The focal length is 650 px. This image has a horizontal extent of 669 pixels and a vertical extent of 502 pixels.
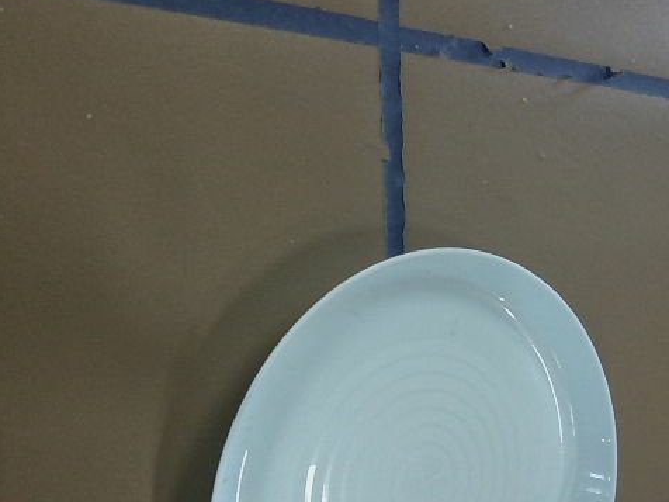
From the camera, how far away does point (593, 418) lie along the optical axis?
0.289 metres

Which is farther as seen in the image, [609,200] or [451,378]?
[609,200]

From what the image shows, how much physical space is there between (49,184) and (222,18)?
79 mm

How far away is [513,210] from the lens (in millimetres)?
286

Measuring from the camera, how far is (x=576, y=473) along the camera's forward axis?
29.1cm

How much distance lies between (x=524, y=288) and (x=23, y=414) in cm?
18.8

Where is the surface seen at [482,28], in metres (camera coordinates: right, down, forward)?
(0.063, -0.095, 0.280)

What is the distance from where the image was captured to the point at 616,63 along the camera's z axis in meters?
0.321

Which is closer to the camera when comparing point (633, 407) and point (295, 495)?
point (295, 495)

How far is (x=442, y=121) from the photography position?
269mm

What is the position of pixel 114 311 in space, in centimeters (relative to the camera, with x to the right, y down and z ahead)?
(-6.8, 1.9, 20.7)

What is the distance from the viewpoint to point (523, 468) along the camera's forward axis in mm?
282

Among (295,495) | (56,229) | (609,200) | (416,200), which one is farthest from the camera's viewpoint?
(609,200)

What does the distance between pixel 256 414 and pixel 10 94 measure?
0.395 feet

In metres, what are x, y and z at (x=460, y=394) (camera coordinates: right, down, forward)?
(0.052, 0.059, 0.266)

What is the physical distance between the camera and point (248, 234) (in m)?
0.228

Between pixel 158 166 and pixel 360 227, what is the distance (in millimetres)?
77

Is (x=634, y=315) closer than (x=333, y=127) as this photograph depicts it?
No

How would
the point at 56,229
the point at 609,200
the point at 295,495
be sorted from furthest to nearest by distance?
the point at 609,200 → the point at 295,495 → the point at 56,229

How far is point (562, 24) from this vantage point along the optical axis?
303 millimetres

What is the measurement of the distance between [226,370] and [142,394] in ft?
0.092

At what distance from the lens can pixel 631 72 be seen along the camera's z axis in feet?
1.069
